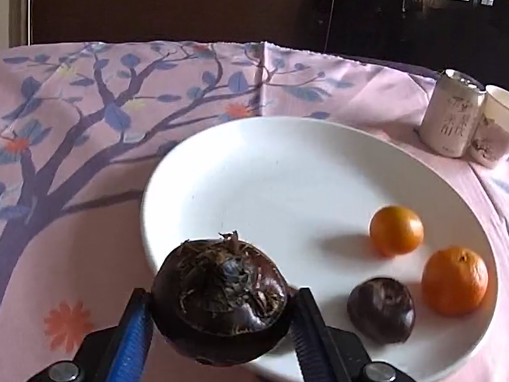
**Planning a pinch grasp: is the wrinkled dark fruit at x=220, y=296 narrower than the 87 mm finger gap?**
yes

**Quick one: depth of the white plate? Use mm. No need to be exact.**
roughly 313 mm

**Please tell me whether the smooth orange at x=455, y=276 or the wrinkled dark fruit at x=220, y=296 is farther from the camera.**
the smooth orange

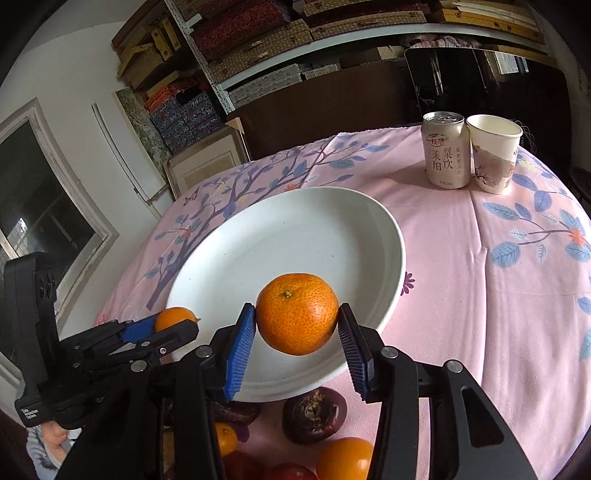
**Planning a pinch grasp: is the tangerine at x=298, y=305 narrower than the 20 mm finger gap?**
no

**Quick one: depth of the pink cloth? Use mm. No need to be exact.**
roughly 154 mm

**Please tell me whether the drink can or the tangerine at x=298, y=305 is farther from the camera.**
the drink can

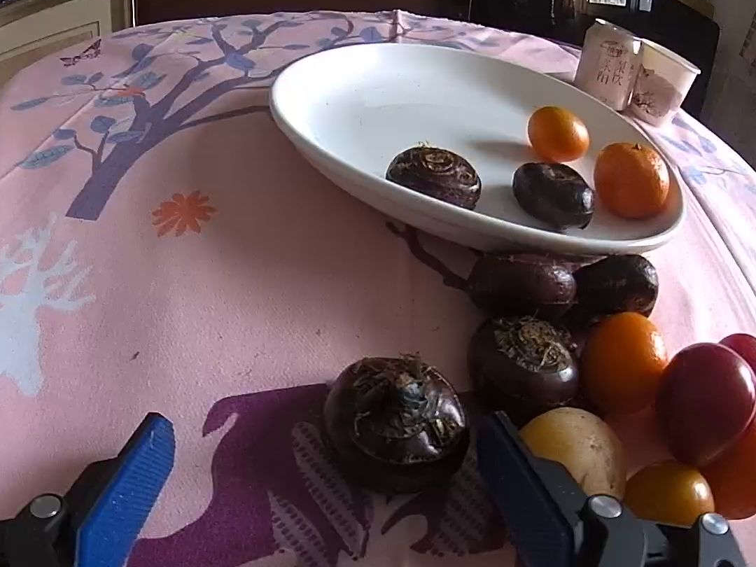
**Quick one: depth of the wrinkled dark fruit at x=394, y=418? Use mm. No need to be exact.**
roughly 109 mm

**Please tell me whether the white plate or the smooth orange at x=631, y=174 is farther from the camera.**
the white plate

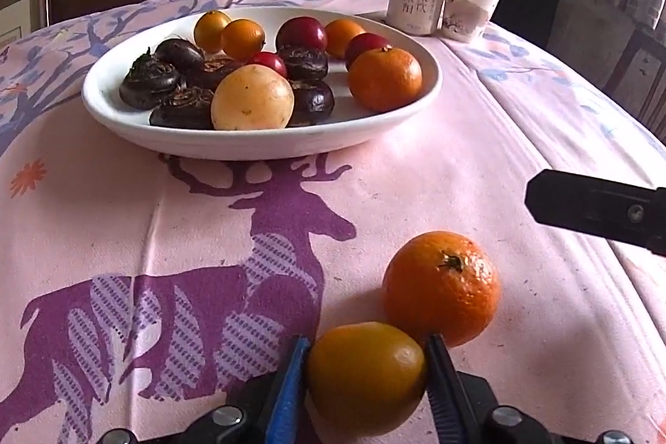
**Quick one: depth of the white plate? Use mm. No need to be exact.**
roughly 167 mm

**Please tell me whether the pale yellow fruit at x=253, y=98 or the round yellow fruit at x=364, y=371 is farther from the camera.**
the pale yellow fruit

